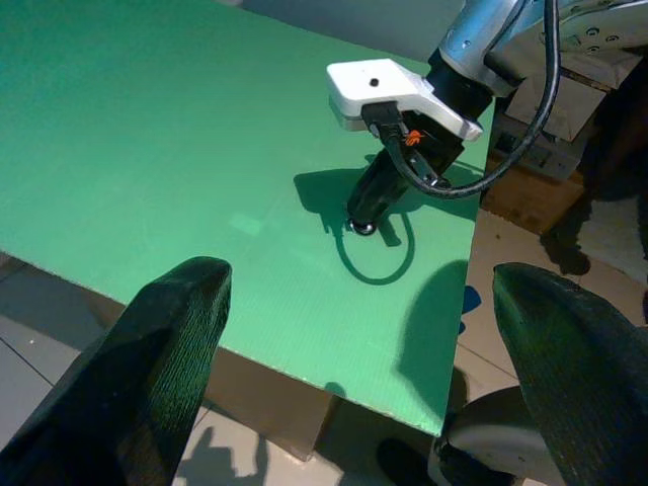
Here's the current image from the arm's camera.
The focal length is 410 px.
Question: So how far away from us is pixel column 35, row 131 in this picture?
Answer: 36cm

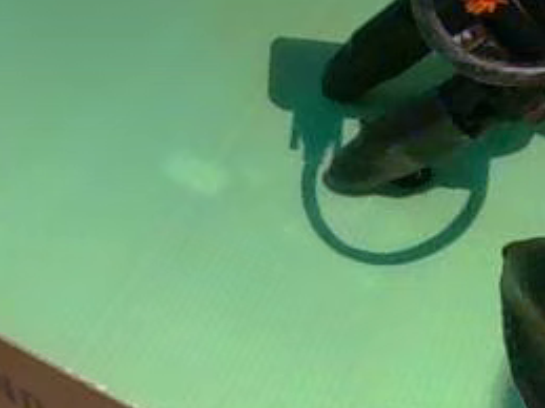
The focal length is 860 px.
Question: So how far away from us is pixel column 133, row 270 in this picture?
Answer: 31cm

